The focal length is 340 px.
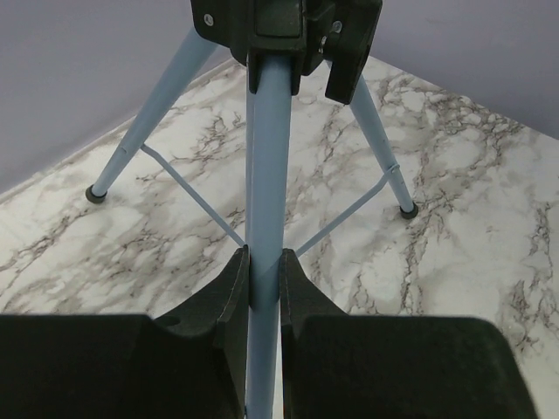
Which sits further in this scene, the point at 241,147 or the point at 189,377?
the point at 241,147

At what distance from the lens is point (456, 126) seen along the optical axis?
520 millimetres

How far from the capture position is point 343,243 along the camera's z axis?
1.233 feet

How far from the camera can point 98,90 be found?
41.3 cm

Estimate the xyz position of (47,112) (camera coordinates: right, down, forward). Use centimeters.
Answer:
(-26.1, -11.3, 37.7)

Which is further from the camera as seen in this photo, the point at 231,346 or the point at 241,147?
the point at 241,147

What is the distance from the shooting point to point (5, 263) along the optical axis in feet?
1.067

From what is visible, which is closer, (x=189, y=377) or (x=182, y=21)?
(x=189, y=377)

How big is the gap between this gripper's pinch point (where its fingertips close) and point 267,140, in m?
0.053

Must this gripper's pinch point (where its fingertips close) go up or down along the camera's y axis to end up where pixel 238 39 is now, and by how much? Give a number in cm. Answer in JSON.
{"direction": "up", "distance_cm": 8.1}

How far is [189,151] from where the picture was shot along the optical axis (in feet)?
1.430

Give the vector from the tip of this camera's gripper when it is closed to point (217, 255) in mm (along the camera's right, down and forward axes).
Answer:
(-60, 24, 203)

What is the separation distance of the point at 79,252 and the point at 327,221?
0.262 meters

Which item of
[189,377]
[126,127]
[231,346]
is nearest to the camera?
[189,377]

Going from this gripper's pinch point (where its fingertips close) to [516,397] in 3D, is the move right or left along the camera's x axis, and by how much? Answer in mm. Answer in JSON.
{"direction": "right", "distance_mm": 28}

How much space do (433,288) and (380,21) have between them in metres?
0.497

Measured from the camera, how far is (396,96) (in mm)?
551

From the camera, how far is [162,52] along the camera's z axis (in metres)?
0.460

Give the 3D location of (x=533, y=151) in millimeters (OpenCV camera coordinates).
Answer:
(372, -92, 502)

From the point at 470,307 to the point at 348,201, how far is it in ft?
0.561

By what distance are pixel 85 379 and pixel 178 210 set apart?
1.190ft

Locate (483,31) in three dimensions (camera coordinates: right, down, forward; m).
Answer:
(0.317, -0.287, 0.533)

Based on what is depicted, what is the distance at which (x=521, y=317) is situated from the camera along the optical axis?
0.343 m

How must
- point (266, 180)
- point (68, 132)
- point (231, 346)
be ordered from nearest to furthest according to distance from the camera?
1. point (231, 346)
2. point (266, 180)
3. point (68, 132)

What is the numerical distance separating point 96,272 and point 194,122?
237mm

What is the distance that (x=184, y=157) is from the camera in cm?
42.9

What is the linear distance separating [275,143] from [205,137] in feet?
1.163
